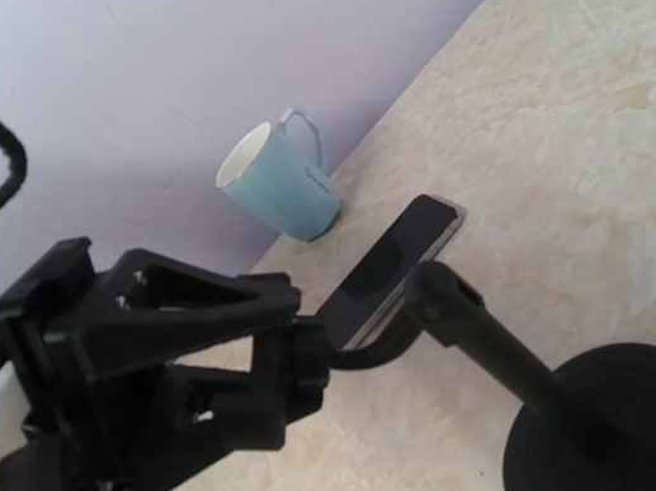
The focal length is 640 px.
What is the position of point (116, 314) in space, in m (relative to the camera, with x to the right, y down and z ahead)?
(-0.073, 0.023, 0.213)

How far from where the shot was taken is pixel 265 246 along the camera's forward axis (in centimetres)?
79.0

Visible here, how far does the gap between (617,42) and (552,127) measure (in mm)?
94

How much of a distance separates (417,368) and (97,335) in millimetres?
264

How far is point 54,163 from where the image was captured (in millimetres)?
681

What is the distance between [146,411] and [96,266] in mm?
528

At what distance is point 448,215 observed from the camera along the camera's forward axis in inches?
19.48

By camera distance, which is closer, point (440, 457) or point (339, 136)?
point (440, 457)

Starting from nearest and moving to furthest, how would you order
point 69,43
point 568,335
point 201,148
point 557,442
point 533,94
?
point 557,442
point 568,335
point 533,94
point 69,43
point 201,148

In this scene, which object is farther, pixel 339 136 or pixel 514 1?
pixel 339 136

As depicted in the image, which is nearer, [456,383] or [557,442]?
[557,442]

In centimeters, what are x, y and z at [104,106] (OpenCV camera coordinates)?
(-24.5, -15.4, 67.8)

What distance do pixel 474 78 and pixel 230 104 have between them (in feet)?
0.905

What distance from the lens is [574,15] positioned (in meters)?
0.547

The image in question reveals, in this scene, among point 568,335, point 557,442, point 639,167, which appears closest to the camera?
point 557,442

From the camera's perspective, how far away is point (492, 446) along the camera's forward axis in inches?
13.34

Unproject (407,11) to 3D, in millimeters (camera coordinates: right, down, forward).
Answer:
(95, -282, 747)

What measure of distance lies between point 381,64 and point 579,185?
15.84 inches

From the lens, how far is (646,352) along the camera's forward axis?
0.288 metres

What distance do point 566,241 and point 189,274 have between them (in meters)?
0.251

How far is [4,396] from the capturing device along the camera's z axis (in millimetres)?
217

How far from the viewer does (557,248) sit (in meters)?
0.394

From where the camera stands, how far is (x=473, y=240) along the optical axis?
465 millimetres
